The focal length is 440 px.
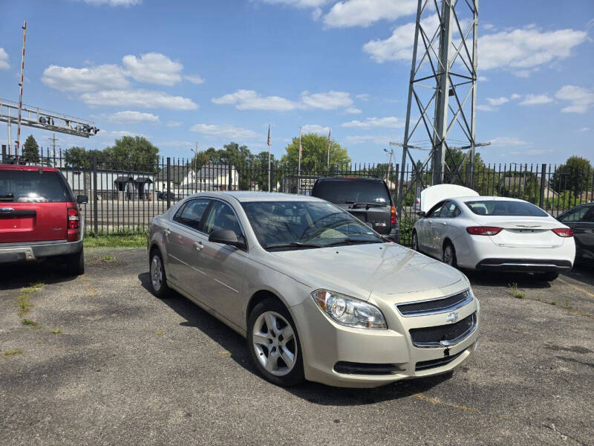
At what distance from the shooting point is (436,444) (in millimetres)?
2625

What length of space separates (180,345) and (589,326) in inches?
179

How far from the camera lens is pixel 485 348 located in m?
4.27

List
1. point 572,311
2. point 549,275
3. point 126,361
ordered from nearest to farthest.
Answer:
point 126,361
point 572,311
point 549,275

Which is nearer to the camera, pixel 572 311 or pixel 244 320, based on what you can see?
pixel 244 320

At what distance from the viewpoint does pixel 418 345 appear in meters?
2.99

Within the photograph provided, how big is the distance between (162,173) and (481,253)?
9905 millimetres

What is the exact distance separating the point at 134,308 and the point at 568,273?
7818mm

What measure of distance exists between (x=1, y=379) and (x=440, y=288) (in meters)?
3.41

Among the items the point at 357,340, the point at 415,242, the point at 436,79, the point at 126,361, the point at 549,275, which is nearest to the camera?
the point at 357,340

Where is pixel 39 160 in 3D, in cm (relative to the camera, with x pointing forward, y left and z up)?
(1132, 661, 159)

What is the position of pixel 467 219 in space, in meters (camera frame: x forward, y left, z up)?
(7.24, -2.80, 0.05)

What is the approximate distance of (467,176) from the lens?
13828 mm

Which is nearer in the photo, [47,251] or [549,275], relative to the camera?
[47,251]

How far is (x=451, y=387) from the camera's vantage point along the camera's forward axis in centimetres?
340

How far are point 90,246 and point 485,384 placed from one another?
9638mm

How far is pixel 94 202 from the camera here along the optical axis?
12148 millimetres

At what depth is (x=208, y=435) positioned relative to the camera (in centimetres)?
267

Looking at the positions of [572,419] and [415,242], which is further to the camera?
[415,242]

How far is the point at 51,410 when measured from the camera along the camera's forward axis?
9.63 feet

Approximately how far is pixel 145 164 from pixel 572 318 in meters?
10.3

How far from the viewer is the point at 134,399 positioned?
3.11 m

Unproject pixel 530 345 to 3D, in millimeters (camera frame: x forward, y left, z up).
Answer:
(4387, -2323, -1215)
